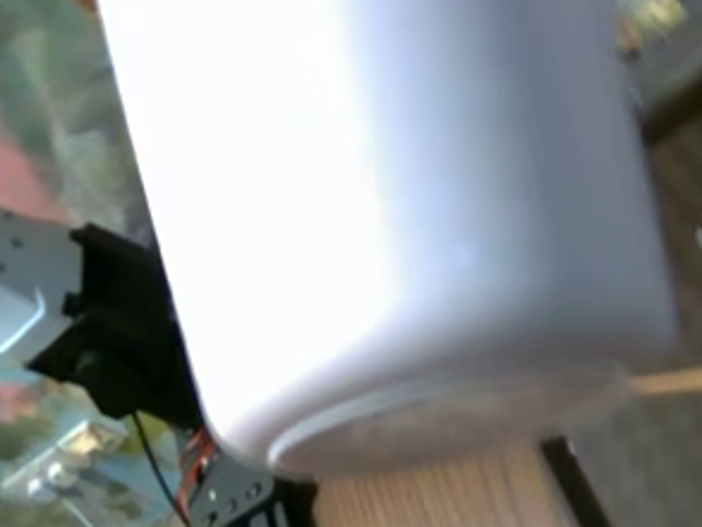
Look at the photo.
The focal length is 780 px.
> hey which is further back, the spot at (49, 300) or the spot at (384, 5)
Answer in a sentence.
That's the spot at (49, 300).
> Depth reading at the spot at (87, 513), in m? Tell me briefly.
1.626 m or so.
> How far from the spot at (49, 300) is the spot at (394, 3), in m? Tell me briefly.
0.350 m
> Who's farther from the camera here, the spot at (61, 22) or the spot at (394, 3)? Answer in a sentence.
The spot at (61, 22), it's more distant.
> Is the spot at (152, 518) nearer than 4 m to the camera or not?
yes
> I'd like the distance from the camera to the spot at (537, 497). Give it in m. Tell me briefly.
0.393 m from the camera.
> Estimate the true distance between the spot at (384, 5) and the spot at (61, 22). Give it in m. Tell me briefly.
Close to 0.930 m.
